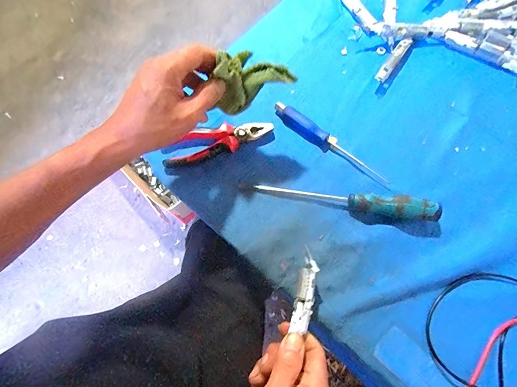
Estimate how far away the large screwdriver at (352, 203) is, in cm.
39.1
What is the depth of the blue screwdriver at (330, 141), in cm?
43.2
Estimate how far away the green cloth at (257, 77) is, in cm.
35.1
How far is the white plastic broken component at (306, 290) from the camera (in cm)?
33.7
